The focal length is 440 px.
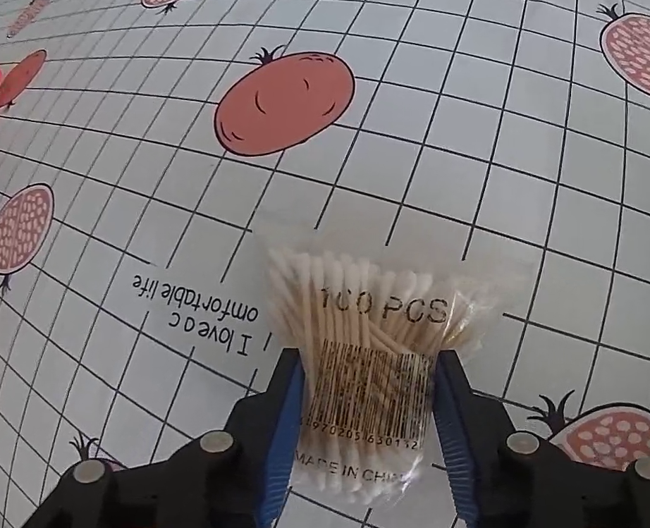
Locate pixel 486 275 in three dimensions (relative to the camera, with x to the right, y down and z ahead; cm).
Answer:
(5.9, 0.5, 15.1)

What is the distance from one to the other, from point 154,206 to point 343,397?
137 mm

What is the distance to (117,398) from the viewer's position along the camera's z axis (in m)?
0.17

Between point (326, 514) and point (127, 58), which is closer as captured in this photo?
point (326, 514)

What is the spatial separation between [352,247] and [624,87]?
15.3 centimetres

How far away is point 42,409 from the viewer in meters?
0.18

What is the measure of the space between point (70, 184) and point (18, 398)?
126 mm

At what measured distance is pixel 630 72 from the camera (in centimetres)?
16.1

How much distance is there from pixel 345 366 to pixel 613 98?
171mm

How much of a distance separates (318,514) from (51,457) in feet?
0.46

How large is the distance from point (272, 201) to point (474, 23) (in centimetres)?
13.9

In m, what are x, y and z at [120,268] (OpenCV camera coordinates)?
(-0.098, 0.003, 0.193)

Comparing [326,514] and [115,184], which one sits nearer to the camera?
[326,514]

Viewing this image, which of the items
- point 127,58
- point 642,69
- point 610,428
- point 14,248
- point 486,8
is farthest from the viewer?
point 127,58

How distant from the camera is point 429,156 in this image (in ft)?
0.56

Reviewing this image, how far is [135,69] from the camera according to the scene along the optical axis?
242 mm

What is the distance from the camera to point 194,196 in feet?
0.64

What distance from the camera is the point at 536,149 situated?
16.1 cm

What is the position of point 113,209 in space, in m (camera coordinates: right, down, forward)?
(-0.111, -0.027, 0.206)

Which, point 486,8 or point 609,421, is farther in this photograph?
point 486,8

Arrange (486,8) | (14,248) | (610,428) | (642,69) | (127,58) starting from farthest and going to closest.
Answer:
(127,58), (14,248), (486,8), (642,69), (610,428)

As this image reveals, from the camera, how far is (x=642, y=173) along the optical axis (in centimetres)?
14.6

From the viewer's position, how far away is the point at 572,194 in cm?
15.2
